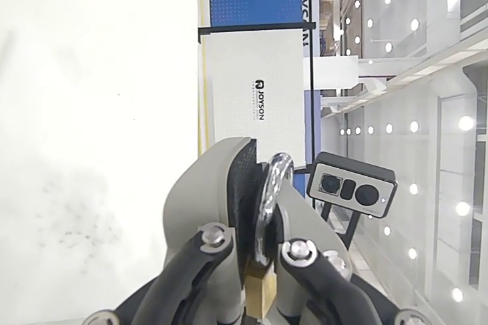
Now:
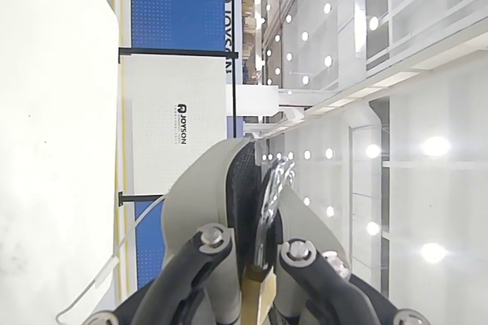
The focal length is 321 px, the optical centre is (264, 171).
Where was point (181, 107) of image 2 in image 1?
[259, 83]
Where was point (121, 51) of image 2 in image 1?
[201, 31]
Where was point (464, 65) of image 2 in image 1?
out of view
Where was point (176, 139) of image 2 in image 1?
[254, 116]
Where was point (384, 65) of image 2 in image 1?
[482, 25]
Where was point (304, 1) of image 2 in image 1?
out of view
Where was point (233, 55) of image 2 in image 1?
[311, 26]
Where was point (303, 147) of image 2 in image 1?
[385, 120]
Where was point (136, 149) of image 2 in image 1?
[216, 126]
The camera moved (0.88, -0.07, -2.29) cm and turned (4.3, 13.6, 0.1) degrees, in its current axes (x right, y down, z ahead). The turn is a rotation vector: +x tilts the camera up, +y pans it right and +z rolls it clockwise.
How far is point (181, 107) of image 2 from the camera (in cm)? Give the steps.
Same point in image 1: (259, 83)
Lens distortion: small
With the camera's turn undone = (259, 83) rotated by (-4.3, -13.6, -0.1) degrees = (182, 106)
Parallax in x = 182 - 181 = 1 px, too small to triangulate
Depth by eye: about 305.0 cm
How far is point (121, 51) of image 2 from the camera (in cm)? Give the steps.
Same point in image 1: (201, 31)
Lens distortion: small
With the camera's turn undone = (201, 31) rotated by (-4.3, -13.6, -0.1) degrees = (119, 49)
Parallax in x = 119 - 121 = -2 px, too small to triangulate
Depth by eye: about 299.1 cm
